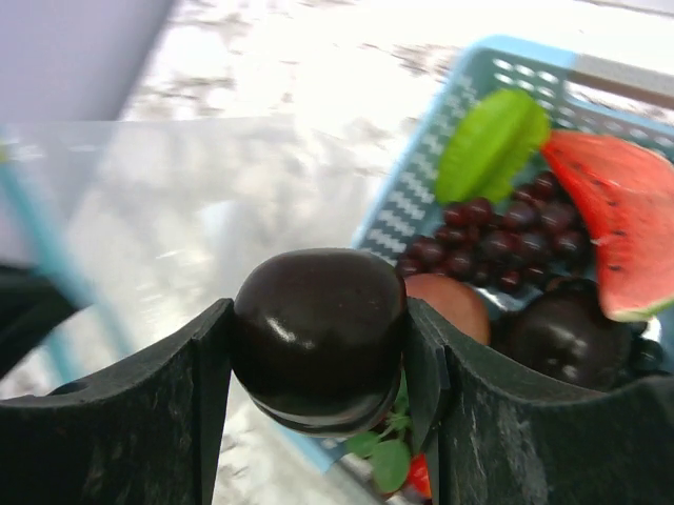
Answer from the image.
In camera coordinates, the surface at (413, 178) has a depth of 0.29 m.
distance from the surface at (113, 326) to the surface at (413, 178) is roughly 0.41 m
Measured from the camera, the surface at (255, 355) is 0.12 m away.
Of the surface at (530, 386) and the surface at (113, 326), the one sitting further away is the surface at (113, 326).
